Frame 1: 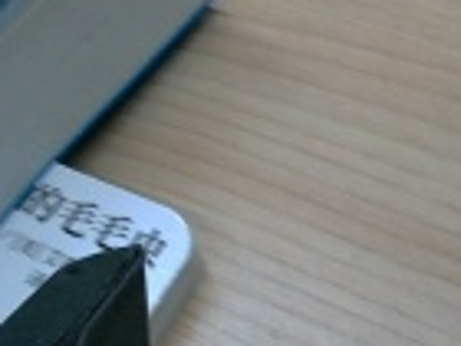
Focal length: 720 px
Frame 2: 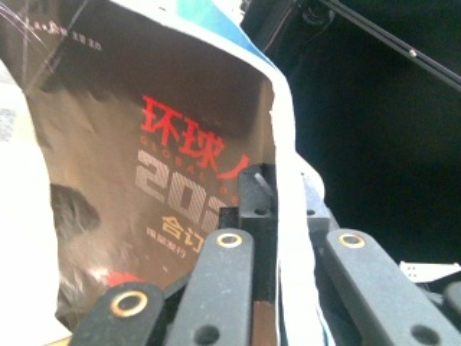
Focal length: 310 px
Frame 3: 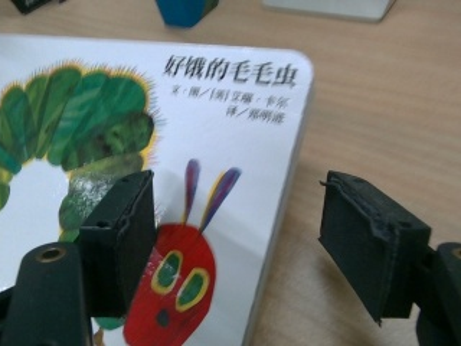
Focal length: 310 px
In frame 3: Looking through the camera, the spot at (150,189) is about 87 millimetres away.
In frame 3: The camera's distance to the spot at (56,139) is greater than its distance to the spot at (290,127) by 28 millimetres.
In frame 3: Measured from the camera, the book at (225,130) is 111 millimetres away.
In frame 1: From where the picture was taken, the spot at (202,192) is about 160 millimetres away.
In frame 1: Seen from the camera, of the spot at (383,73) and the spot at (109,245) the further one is the spot at (383,73).
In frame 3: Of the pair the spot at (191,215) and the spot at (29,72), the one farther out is the spot at (29,72).
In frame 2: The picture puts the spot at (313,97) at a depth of 1620 millimetres.
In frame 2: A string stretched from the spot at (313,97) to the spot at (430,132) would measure 591 millimetres.
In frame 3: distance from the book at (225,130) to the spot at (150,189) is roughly 37 millimetres
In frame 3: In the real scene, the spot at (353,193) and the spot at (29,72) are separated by 157 millimetres, point to point.
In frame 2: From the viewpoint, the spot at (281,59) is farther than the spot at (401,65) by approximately 409 millimetres.
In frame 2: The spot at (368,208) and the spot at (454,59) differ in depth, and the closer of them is the spot at (454,59).
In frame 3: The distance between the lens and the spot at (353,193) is 82 millimetres.
